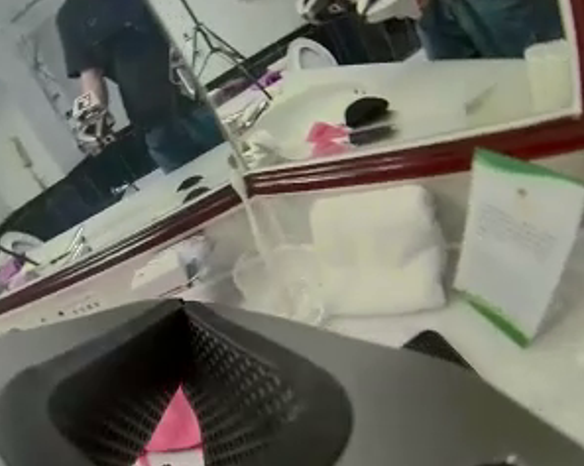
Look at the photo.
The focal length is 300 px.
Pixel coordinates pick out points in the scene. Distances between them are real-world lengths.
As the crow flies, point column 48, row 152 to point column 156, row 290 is 72.4 inches.
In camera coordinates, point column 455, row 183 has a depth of 11.1 inches.
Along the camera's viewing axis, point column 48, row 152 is 56.5 inches out.
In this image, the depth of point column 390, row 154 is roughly 11.6 inches.
